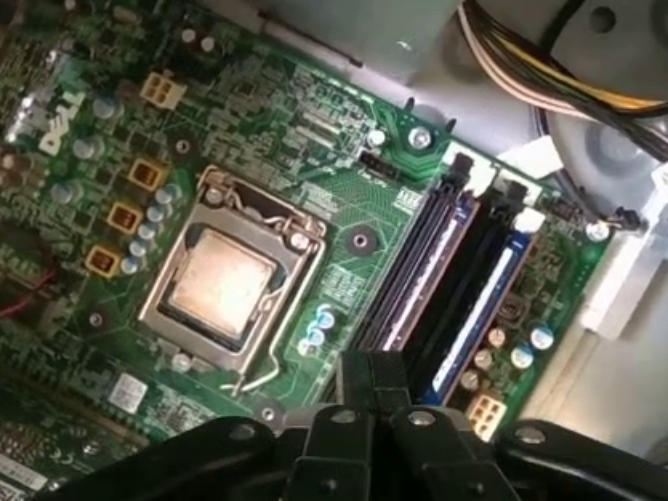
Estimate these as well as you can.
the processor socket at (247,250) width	5 centimeters
